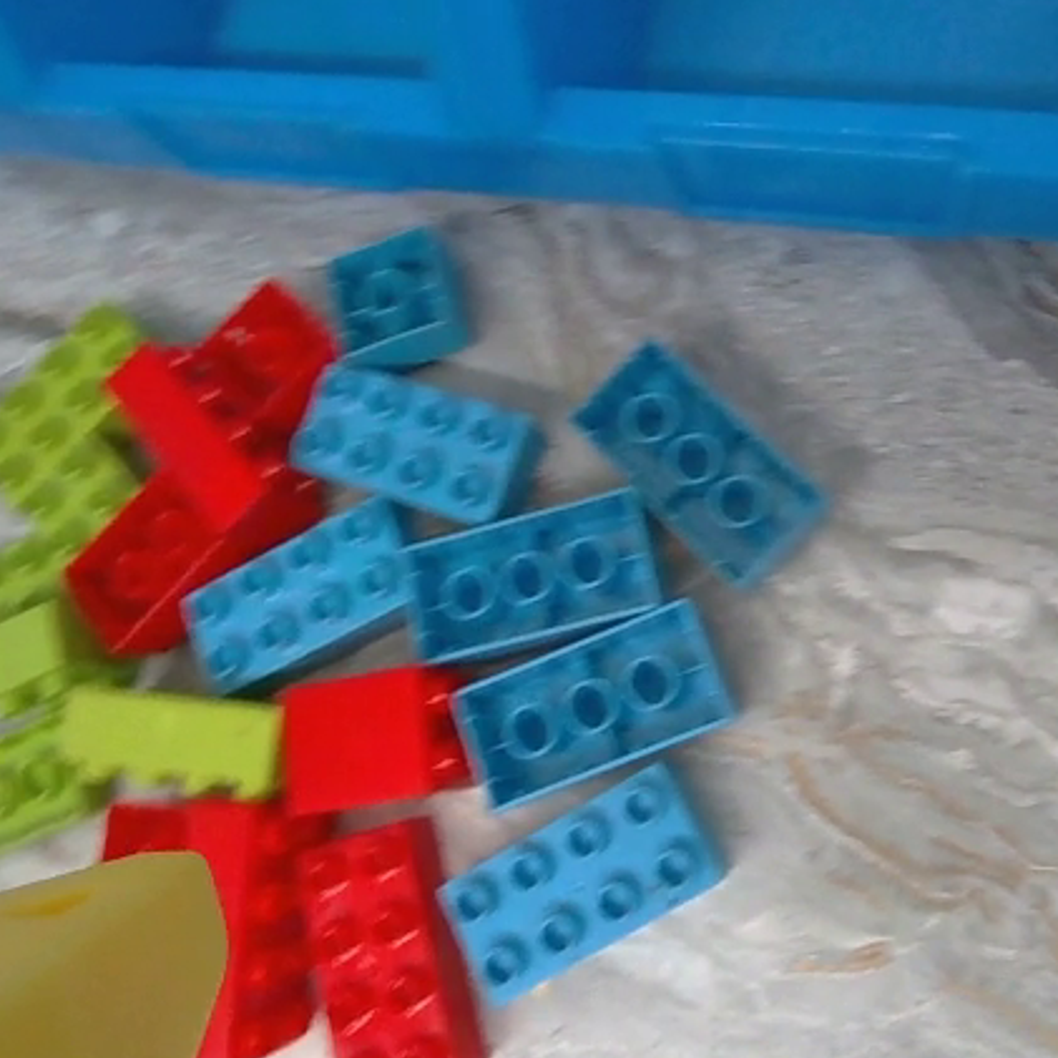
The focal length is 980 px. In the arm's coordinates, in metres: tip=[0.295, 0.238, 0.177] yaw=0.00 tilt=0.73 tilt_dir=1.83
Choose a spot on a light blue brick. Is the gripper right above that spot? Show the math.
Light blue brick: at (604, 870)
Going straight down, the gripper lands at: (827, 819)
Gap right in the image: about -0.052 m
Gap up in the image: about -0.010 m
Image right, in the arm's axes = (cos(yaw), sin(yaw)) = (cos(0.00), sin(0.00)) = (1.000, 0.000)
Image up, in the arm's axes = (-sin(yaw), cos(yaw)) = (0.000, 1.000)
Move = gap right * image right + gap up * image up = -0.052 * (1.000, 0.000) + (-0.010) * (0.000, 1.000) = (-0.052, -0.010) m
Goal = tip + move = (0.295, 0.238) + (-0.052, -0.010) = (0.243, 0.228) m
Length of the move = sqrt((-0.052)^2 + (-0.010)^2) = 0.053 m
Lined up (within 0.02 m)? 0.053 >= 0.02, so no
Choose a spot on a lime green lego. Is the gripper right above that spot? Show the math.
Lime green lego: at (197, 745)
Going straight down, the gripper lands at: (827, 819)
Gap right in the image: about -0.156 m
Gap up in the image: about 0.021 m
Image right, in the arm's axes = (cos(yaw), sin(yaw)) = (cos(0.00), sin(0.00)) = (1.000, 0.000)
Image up, in the arm's axes = (-sin(yaw), cos(yaw)) = (0.000, 1.000)
Move = gap right * image right + gap up * image up = -0.156 * (1.000, 0.000) + 0.021 * (0.000, 1.000) = (-0.156, 0.021) m
Goal = tip + move = (0.295, 0.238) + (-0.156, 0.021) = (0.139, 0.259) m
Length of the move = sqrt((-0.156)^2 + 0.021^2) = 0.157 m
Lined up (within 0.02 m)? 0.157 >= 0.02, so no
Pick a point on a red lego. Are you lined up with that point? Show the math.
Red lego: at (393, 976)
Going straight down, the gripper lands at: (827, 819)
Gap right in the image: about -0.106 m
Gap up in the image: about -0.035 m
Image right, in the arm's axes = (cos(yaw), sin(yaw)) = (cos(0.00), sin(0.00)) = (1.000, 0.000)
Image up, in the arm's axes = (-sin(yaw), cos(yaw)) = (0.000, 1.000)
Move = gap right * image right + gap up * image up = -0.106 * (1.000, 0.000) + (-0.035) * (0.000, 1.000) = (-0.106, -0.035) m
Goal = tip + move = (0.295, 0.238) + (-0.106, -0.035) = (0.189, 0.203) m
Length of the move = sqrt((-0.106)^2 + (-0.035)^2) = 0.112 m
Lined up (within 0.02 m)? 0.112 >= 0.02, so no
